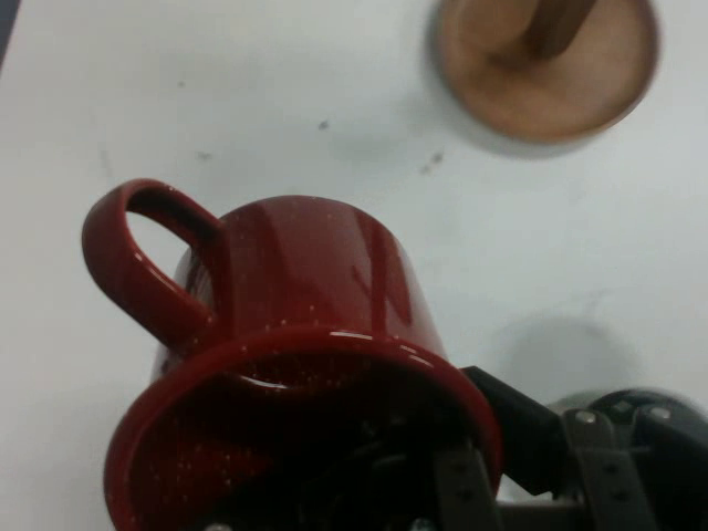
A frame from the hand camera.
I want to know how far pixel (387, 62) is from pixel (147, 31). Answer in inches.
Approximately 7 inches.
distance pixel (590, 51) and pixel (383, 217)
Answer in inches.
Approximately 7 inches.
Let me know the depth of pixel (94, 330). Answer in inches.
Approximately 18 inches.
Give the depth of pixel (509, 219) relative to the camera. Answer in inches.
Approximately 18 inches.
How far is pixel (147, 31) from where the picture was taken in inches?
Approximately 19 inches.
